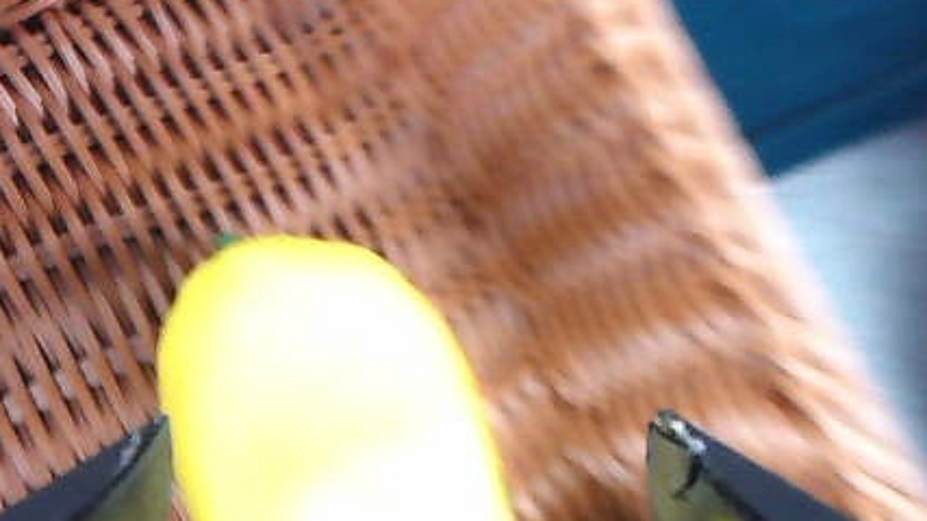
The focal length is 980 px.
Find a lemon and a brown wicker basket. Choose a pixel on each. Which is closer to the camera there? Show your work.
Lemon: pixel (337, 459), depth ≈ 15.5 cm
Brown wicker basket: pixel (77, 3), depth ≈ 21.3 cm
Depths: 15.5 < 21.3
Closer: lemon
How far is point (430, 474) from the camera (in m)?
0.16
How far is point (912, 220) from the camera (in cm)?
24.3
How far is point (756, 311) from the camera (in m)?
0.17
